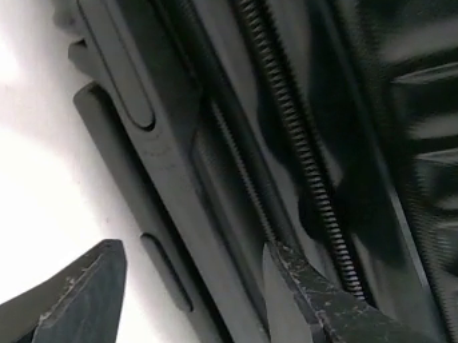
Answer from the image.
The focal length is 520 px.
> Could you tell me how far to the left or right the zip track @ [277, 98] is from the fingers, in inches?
Right by 0.9 in
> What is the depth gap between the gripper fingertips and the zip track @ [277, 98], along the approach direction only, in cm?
Roughly 2.3 cm
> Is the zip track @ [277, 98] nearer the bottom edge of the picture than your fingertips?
No
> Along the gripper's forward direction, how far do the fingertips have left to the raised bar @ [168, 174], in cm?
Roughly 2.5 cm
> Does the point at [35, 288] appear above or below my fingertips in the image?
Below
